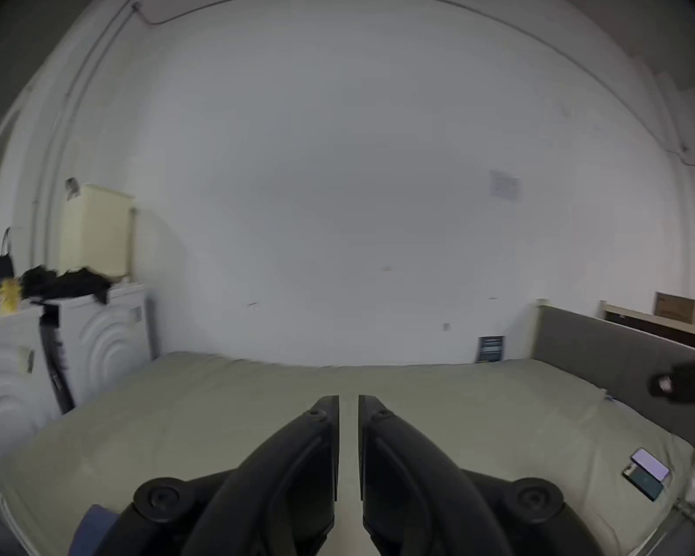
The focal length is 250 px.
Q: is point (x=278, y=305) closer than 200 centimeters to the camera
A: yes
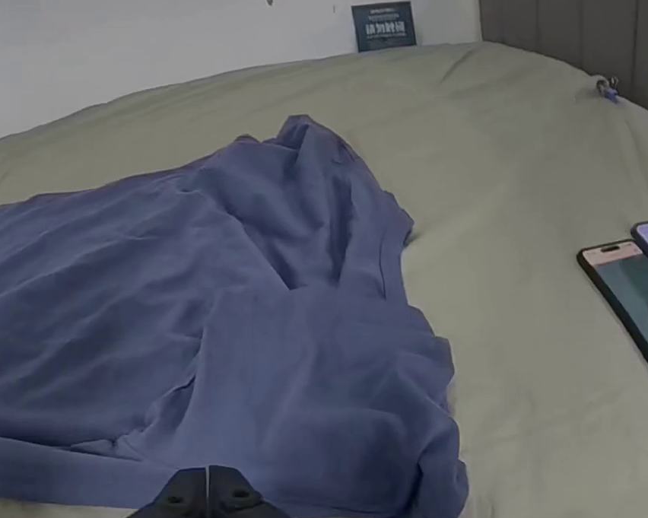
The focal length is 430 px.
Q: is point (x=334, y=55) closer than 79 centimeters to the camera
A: no
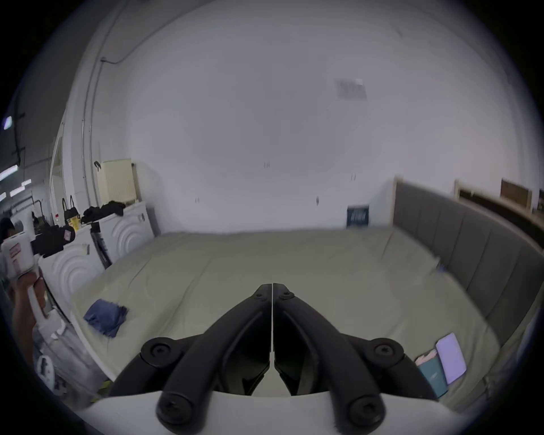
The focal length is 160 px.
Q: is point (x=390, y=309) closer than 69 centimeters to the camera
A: yes
